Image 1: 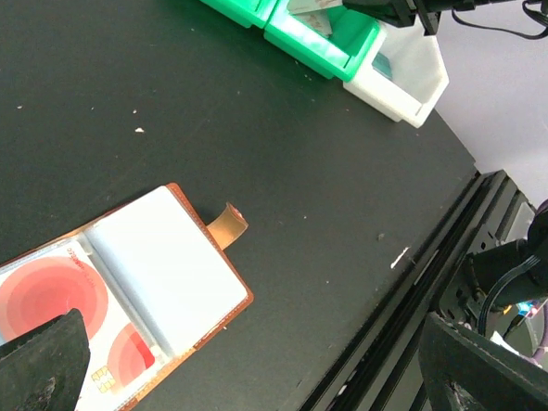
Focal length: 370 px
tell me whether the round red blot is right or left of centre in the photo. left
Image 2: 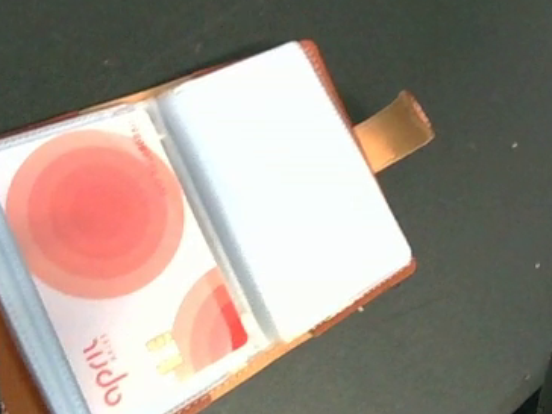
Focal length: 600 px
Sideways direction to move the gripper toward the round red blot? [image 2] left
